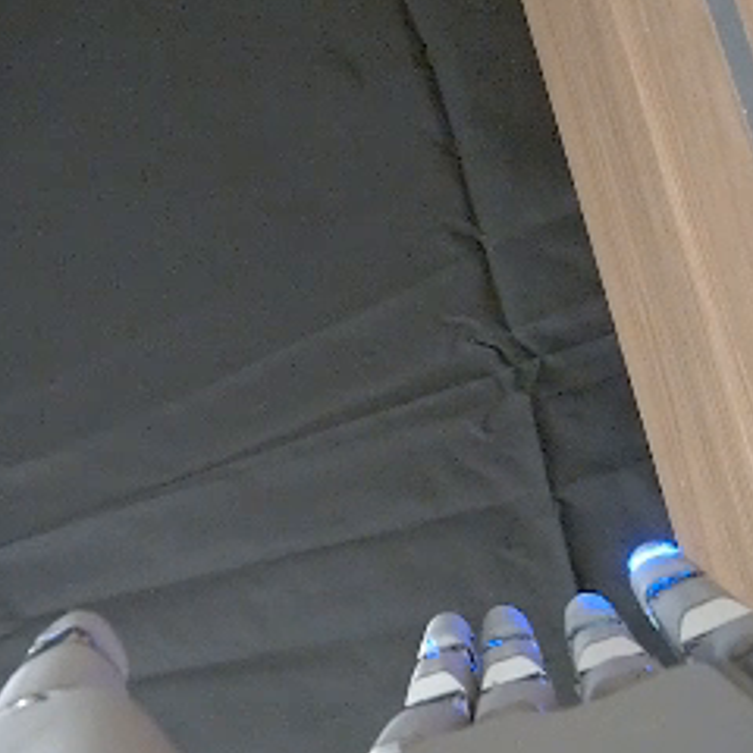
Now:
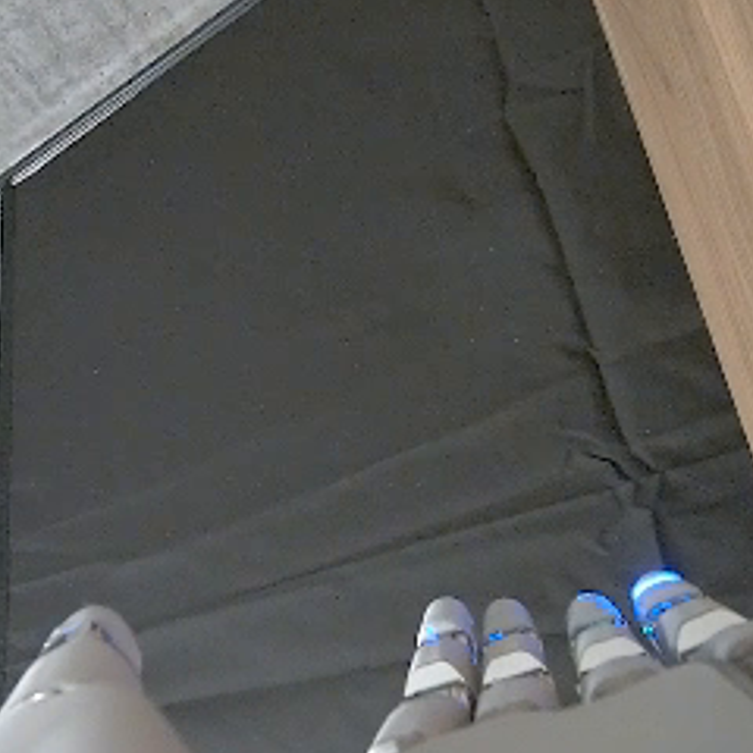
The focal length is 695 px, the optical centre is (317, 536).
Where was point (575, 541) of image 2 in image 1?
[460, 426]
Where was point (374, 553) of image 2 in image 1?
[269, 447]
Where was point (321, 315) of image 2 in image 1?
[211, 199]
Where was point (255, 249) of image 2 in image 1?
[140, 127]
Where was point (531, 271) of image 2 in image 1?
[421, 150]
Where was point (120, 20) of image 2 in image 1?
out of view
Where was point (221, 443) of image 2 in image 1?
[111, 339]
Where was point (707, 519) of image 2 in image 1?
[579, 402]
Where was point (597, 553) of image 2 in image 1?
[480, 438]
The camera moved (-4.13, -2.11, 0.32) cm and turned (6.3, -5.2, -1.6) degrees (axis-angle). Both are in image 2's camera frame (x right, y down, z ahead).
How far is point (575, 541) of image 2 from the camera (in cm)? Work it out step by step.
Match in image 1: (460, 426)
Lens distortion: small, but non-square pixels can throw off triangulation
Estimated depth: about 60.9 cm
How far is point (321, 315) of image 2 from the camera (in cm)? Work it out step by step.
Match in image 1: (211, 199)
Lens distortion: small, but non-square pixels can throw off triangulation
Estimated depth: about 78.8 cm
